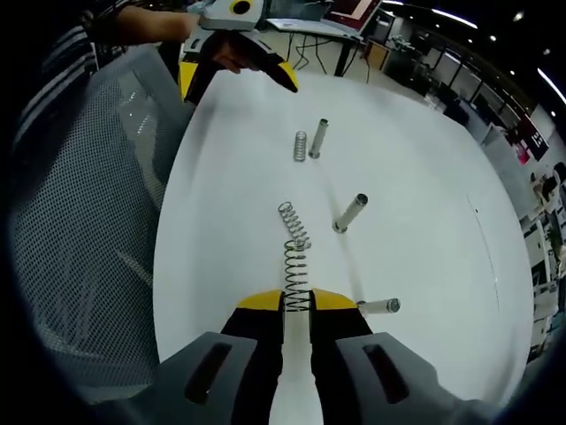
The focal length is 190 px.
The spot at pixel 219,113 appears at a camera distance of 28 cm.
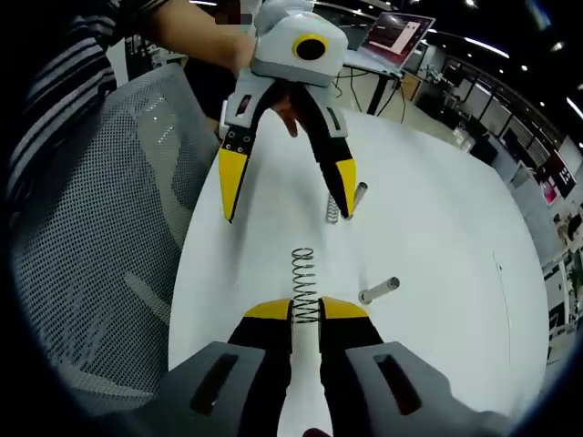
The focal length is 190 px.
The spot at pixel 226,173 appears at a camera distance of 13 cm.
